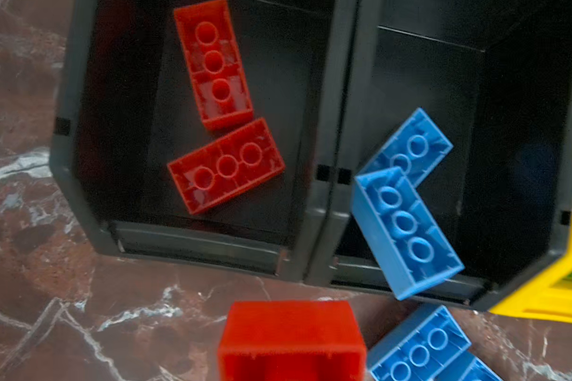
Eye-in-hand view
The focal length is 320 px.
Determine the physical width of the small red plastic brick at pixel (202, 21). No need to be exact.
Somewhere near 3 centimetres.
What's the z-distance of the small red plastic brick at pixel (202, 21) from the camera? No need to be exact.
Depth: 19 centimetres.
